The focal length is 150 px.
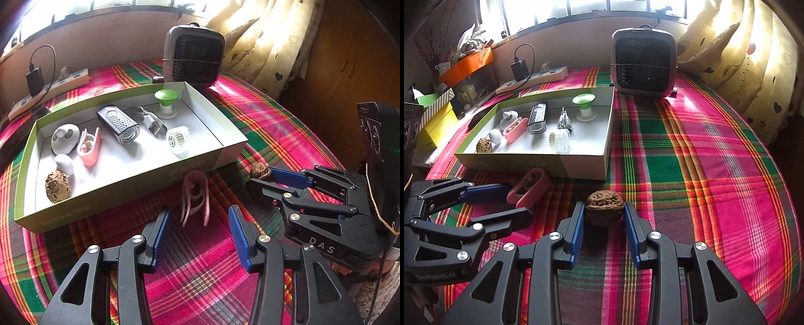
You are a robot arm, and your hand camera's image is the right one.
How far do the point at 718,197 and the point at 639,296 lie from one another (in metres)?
0.12

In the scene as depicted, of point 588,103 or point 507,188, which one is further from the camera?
point 588,103

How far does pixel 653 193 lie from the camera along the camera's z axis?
0.14 m

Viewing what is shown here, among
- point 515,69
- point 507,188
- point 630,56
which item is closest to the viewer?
point 507,188

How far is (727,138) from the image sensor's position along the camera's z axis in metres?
0.18

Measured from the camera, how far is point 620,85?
248mm

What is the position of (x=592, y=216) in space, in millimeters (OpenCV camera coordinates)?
(-8, 36, 109)

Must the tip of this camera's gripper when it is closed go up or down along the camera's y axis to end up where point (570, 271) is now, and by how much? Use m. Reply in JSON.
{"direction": "down", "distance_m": 0.043}

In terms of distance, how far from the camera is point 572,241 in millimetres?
75

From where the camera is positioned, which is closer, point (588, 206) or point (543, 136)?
point (588, 206)

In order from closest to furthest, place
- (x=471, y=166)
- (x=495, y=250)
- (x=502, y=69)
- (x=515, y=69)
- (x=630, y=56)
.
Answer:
(x=495, y=250)
(x=471, y=166)
(x=630, y=56)
(x=515, y=69)
(x=502, y=69)

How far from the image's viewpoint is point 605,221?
109 millimetres

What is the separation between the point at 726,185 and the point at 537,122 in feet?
0.81

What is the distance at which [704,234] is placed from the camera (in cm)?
10.3

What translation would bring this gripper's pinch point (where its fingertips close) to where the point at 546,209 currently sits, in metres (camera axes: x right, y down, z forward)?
(-0.053, 0.003, 0.004)

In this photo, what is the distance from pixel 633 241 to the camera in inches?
3.04

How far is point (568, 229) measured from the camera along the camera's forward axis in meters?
0.08

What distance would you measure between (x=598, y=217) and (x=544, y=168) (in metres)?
0.07

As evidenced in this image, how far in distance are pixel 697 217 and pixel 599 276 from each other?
96 millimetres

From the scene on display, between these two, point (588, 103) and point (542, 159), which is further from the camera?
point (588, 103)

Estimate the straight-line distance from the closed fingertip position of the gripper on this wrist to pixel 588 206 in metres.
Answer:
0.03

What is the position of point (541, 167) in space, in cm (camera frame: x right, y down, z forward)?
(-6.0, 0.0, 14.3)

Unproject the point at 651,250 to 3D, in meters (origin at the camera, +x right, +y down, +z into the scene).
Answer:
(0.026, 0.044, 0.070)

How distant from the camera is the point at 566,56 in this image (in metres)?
0.45

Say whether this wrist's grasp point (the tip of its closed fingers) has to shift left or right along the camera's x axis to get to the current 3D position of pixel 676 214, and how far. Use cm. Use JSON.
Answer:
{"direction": "right", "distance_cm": 6.3}

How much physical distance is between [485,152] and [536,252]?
7.53 inches

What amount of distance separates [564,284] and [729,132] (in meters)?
0.30
